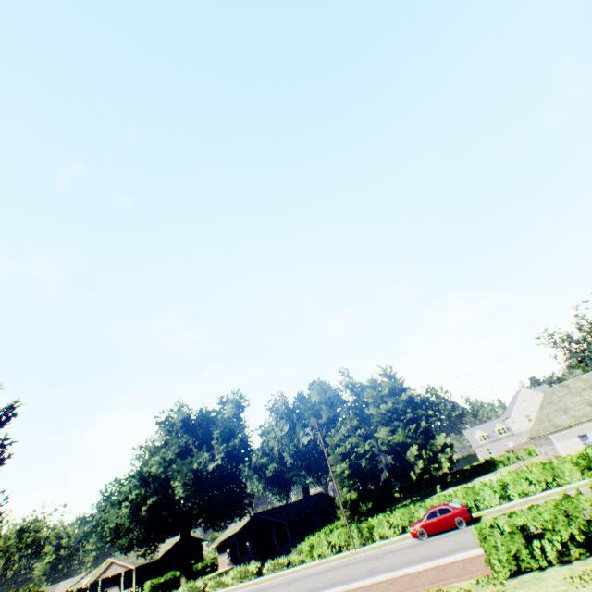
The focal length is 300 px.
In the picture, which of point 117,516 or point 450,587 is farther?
point 117,516

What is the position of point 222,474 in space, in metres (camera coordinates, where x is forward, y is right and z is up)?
(39.19, -9.74, -23.70)

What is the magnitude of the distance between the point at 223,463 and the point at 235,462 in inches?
81.8

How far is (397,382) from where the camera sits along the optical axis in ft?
209

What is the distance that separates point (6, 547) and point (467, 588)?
93592mm

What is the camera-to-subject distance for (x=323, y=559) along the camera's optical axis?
2834 centimetres

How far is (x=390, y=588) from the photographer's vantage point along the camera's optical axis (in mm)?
14039

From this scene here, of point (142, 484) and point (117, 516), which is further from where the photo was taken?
point (117, 516)

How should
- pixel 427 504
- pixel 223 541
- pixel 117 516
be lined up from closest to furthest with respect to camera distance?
pixel 427 504 < pixel 117 516 < pixel 223 541

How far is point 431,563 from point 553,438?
28.3m

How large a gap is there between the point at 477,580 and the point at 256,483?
210 ft

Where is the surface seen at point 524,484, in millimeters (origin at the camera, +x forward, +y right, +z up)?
(24812, 19113, -15779)

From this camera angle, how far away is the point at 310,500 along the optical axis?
48.6 m

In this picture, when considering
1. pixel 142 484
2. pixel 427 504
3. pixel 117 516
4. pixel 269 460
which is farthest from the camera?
pixel 269 460

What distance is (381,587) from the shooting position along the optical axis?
46.6 ft

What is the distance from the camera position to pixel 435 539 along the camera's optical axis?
21.6m

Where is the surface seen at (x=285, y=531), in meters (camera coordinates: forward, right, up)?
(46.56, -1.67, -37.03)

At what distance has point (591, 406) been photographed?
106 feet

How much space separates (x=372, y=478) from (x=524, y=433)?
41.3 meters

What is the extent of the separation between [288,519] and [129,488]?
21733 millimetres

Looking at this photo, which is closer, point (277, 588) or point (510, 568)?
point (510, 568)

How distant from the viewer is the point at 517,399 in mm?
67562

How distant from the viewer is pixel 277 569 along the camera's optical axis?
30109 millimetres
